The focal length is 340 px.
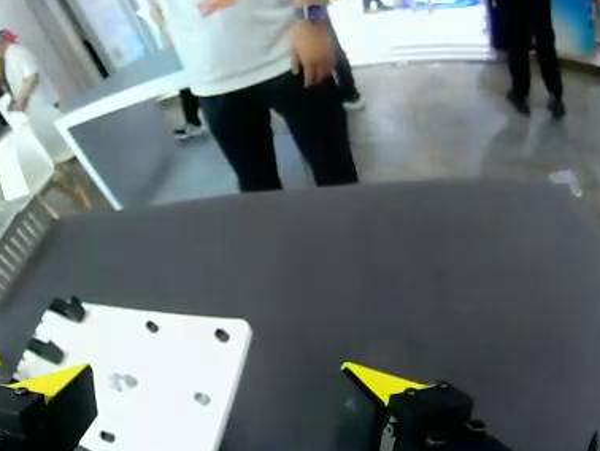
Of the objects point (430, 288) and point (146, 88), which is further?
point (146, 88)

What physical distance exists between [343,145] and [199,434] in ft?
2.643

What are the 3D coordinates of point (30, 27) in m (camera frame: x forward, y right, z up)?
(2.022, -2.399, 2.030)

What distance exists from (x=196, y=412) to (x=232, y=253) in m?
0.178

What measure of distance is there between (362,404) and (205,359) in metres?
0.216

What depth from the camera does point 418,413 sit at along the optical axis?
0.227 ft

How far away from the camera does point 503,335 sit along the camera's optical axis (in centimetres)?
22.7

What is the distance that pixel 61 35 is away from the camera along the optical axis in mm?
2218

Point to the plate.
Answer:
(159, 389)

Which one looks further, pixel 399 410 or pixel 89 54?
pixel 89 54

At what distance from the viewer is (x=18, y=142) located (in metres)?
1.490

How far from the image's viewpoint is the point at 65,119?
125.6 centimetres

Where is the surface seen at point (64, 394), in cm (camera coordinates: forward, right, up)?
(6.4, -6.0, -4.4)

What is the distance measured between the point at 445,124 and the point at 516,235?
164.7 centimetres

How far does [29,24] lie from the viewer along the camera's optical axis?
1.996 metres

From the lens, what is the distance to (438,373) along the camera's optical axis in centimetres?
22.2

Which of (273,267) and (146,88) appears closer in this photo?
(273,267)

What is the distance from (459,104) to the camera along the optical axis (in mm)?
1832
